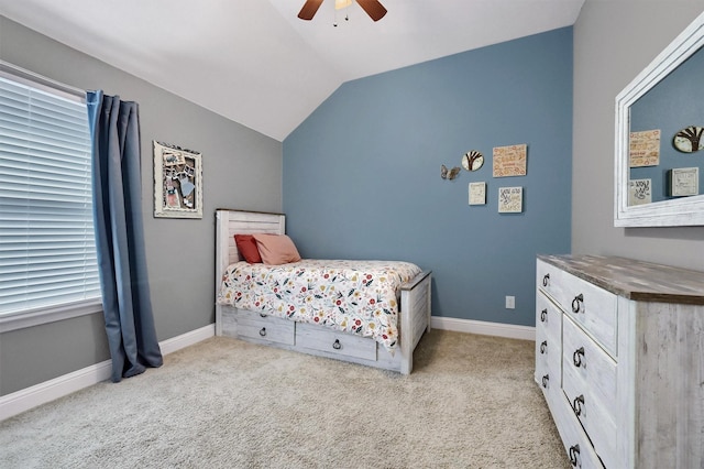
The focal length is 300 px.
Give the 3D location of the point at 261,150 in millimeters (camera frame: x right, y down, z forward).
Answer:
(-1060, -983, 3500)

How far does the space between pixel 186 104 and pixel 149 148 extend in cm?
56

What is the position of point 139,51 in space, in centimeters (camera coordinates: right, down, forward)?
(-150, -129, 212)

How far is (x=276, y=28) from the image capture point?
2535mm

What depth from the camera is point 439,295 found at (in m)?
3.09

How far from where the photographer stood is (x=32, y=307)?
175 centimetres

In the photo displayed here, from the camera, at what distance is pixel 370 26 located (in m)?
2.62

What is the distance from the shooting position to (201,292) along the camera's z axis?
282 cm

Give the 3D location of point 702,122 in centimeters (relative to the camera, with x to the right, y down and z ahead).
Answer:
(130, -42, 111)

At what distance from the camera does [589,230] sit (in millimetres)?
2225

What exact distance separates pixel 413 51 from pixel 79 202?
3.03m

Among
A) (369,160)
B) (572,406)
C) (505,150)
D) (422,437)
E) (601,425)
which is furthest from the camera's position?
(369,160)

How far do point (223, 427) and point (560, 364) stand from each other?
1687mm

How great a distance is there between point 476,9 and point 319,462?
3.25m

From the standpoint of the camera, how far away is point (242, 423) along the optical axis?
1597 millimetres

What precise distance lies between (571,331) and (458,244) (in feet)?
5.95

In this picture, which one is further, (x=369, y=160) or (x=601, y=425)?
(x=369, y=160)

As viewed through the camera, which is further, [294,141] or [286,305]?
[294,141]

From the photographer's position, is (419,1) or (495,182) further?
(495,182)

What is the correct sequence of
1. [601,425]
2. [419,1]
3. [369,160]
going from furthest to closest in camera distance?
[369,160] → [419,1] → [601,425]

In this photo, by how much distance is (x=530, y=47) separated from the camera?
8.98 ft

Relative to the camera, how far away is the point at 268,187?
11.9ft

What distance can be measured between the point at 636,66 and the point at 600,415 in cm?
179
